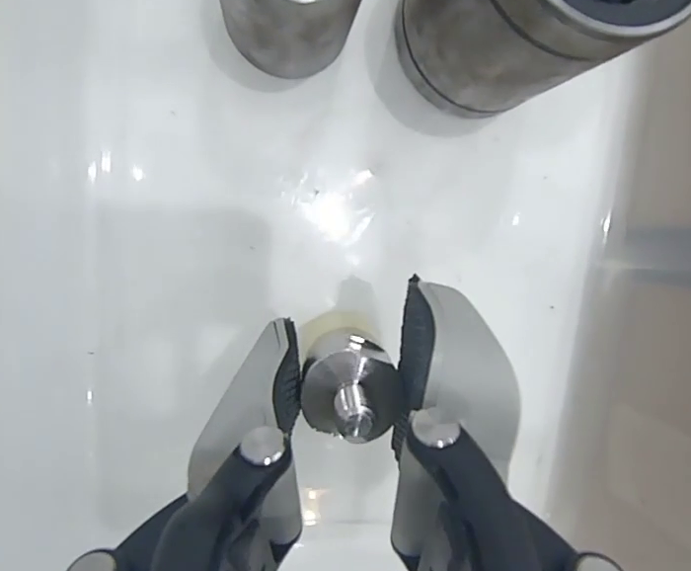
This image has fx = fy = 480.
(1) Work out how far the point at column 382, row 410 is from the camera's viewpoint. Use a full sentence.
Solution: The distance from the camera to the point at column 382, row 410 comes out to 11.1 cm.
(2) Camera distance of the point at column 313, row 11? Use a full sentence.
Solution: Relative to the camera, the point at column 313, row 11 sits at a depth of 10.4 cm.
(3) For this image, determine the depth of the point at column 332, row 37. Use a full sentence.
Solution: Judging by eye, the point at column 332, row 37 is 12.5 cm from the camera.
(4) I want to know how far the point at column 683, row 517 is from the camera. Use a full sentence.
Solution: In this image, the depth of the point at column 683, row 517 is roughly 12.3 cm.
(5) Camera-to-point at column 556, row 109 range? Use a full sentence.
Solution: Seen from the camera, the point at column 556, row 109 lies at a depth of 16.0 cm.
